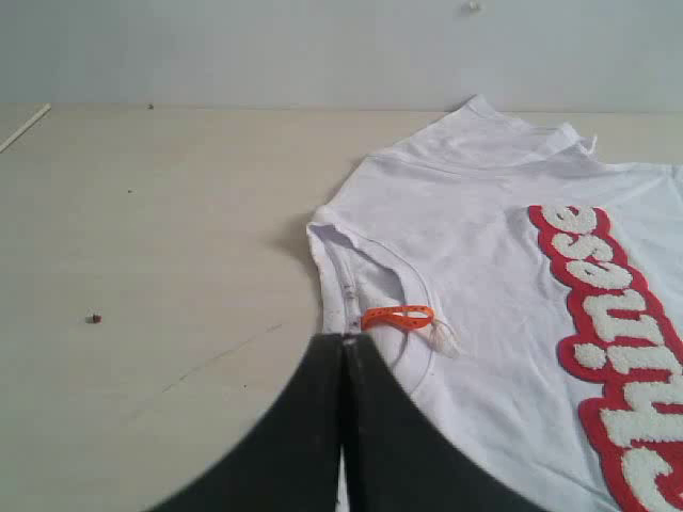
Kindly provide the distance between the orange tag at (397, 318) and point (536, 281).
Answer:
11.0 centimetres
What's the straight distance from point (313, 376) over to point (324, 181)?
Answer:
43.5 centimetres
Give the 3D distance separating point (264, 424) and point (504, 217).
Answer:
41.4 centimetres
How far apart are point (551, 281) and point (592, 417) in real space, point to point?
Answer:
10.3 centimetres
Is point (504, 217) nearer to the point the photo was taken from than point (551, 281)? Return a boolean.
Answer:
false
